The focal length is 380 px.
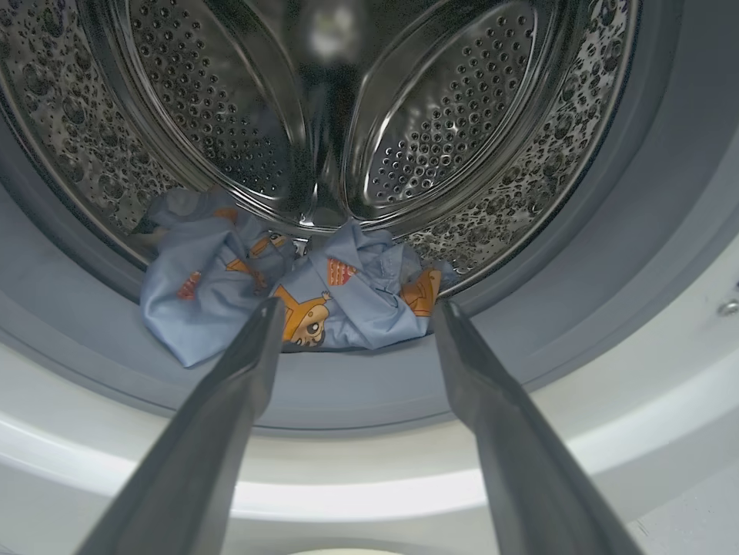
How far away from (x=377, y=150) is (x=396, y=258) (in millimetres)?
249

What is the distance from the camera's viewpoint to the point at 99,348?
18.8 cm

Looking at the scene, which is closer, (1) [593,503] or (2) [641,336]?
(1) [593,503]

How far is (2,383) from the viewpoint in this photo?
0.187 metres

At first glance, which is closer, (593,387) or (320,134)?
(593,387)

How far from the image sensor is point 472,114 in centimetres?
42.9

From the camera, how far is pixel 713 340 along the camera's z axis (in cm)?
17.1

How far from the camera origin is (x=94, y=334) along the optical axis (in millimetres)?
189

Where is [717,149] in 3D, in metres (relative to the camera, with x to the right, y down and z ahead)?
(0.113, -0.042, 0.115)

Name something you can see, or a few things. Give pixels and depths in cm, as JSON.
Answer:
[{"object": "grey seal", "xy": [342, 394], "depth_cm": 22.9}]

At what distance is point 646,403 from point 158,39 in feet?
1.646

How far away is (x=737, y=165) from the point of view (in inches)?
4.46

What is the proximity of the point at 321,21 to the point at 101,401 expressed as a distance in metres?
0.379

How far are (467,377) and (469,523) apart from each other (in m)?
0.245

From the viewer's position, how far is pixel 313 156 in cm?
46.8

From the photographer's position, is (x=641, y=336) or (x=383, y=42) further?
(x=383, y=42)

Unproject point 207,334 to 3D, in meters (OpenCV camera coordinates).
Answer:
(-0.099, 0.035, 0.229)

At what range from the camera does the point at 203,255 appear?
241mm
